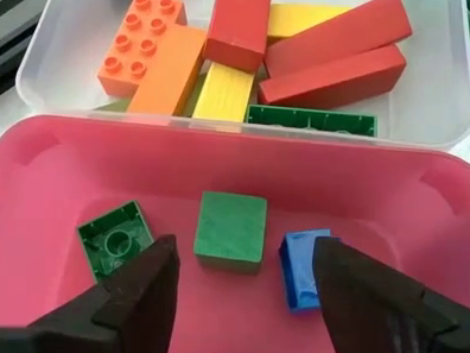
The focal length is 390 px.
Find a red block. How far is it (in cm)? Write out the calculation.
Location: (372, 25)
Endpoints: (267, 71), (405, 12)
Size in pixels = sqrt((405 - 267)^2 + (71 - 12)^2) = 150 px
Real size: about 7.7 cm
Depth = focal length * real size / size in pixels = 390 * 7.7 / 150 = 20.0 cm
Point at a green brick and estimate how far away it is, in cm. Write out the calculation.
Location: (341, 121)
Endpoints: (247, 112), (375, 126)
Size in pixels = sqrt((375 - 247)^2 + (126 - 112)^2) = 129 px
Real size: about 6.3 cm
Depth = focal length * real size / size in pixels = 390 * 6.3 / 129 = 19.0 cm
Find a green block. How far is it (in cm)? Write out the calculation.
Location: (229, 234)
Endpoints: (197, 227), (263, 236)
Size in pixels = sqrt((263 - 197)^2 + (236 - 227)^2) = 67 px
Real size: about 2.9 cm
Depth = focal length * real size / size in pixels = 390 * 2.9 / 67 = 16.9 cm
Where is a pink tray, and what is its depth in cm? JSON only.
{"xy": [404, 201], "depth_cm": 16.6}
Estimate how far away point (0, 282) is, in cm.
16.2
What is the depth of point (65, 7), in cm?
19.1
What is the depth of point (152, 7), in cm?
23.3
